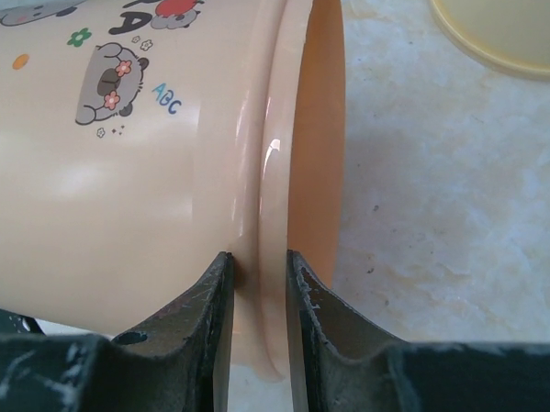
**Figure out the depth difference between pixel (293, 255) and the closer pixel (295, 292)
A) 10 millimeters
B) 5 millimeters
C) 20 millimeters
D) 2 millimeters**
C

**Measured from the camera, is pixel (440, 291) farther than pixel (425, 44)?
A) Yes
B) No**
B

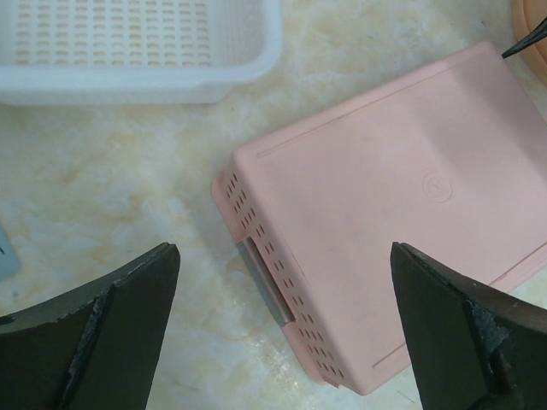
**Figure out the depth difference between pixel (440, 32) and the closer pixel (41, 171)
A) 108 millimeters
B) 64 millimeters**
A

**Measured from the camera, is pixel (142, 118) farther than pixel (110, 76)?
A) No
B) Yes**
B

